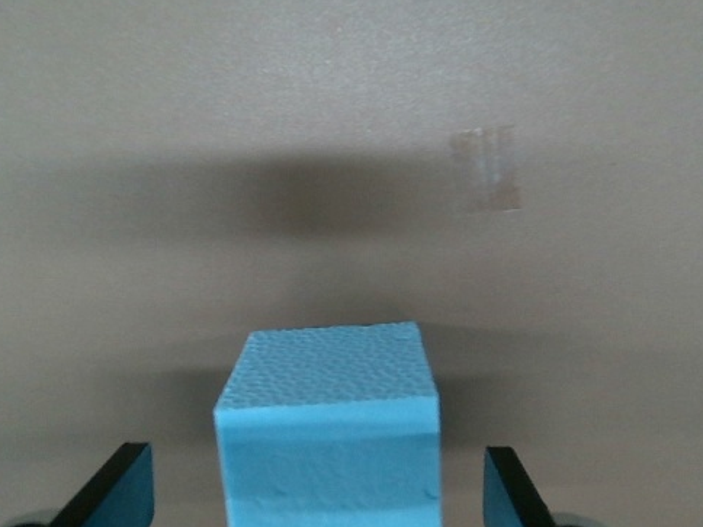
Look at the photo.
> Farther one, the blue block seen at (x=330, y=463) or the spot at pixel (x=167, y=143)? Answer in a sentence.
The spot at pixel (x=167, y=143) is deeper.
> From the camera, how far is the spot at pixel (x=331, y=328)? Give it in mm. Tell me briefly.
Somewhere near 208 mm.
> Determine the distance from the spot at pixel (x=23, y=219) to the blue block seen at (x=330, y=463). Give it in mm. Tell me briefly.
Roughly 138 mm.
